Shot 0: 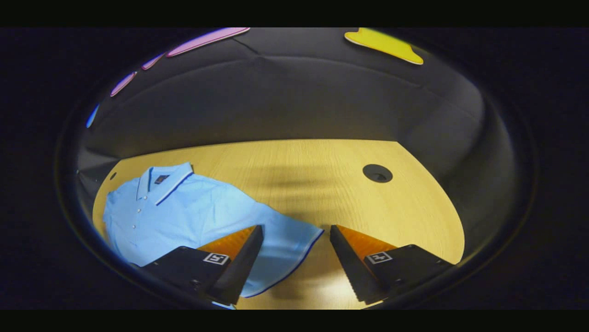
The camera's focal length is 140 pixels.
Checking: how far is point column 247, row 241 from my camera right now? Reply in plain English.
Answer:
Point column 247, row 241 has a depth from the camera of 10.5 centimetres.
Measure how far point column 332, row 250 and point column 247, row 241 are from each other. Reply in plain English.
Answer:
The Euclidean distance from point column 332, row 250 to point column 247, row 241 measures 8.9 centimetres.
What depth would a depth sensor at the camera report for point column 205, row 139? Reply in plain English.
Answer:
From where the picture was taken, point column 205, row 139 is about 29.8 centimetres away.
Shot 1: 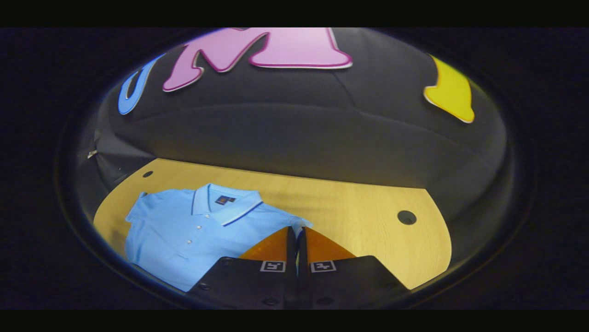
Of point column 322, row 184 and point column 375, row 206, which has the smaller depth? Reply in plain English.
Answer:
Of point column 322, row 184 and point column 375, row 206, the camera is closer to point column 375, row 206.
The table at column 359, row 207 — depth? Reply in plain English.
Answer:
Seen from the camera, the table at column 359, row 207 lies at a depth of 29.0 centimetres.
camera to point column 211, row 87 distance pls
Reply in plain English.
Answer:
The range from the camera to point column 211, row 87 is 17.8 centimetres.
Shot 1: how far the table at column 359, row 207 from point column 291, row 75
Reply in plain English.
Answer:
The distance from the table at column 359, row 207 to point column 291, row 75 is 33.0 centimetres.
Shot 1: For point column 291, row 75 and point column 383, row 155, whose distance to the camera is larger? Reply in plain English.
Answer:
Given point column 291, row 75 and point column 383, row 155, the farther one from the lens is point column 383, row 155.
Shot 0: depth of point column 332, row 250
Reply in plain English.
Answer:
The estimated depth of point column 332, row 250 from the camera is 12.7 centimetres.
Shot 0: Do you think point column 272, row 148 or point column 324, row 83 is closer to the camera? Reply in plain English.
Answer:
From the camera's viewpoint, the closer of point column 272, row 148 and point column 324, row 83 is point column 324, row 83.
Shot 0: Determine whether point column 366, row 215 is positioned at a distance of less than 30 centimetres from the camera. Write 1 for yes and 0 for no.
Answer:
1
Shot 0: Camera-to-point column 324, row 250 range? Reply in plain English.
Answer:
Relative to the camera, point column 324, row 250 sits at a depth of 12.8 centimetres.
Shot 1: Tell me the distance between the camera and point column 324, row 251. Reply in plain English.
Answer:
In camera coordinates, point column 324, row 251 has a depth of 9.0 centimetres.
